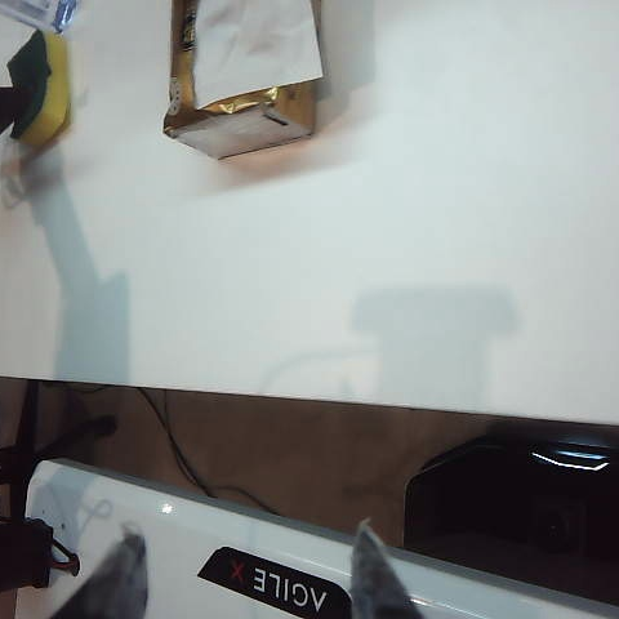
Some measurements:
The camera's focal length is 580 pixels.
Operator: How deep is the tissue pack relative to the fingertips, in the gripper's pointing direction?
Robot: approximately 12.4 inches
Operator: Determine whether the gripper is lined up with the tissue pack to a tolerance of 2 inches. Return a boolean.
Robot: true
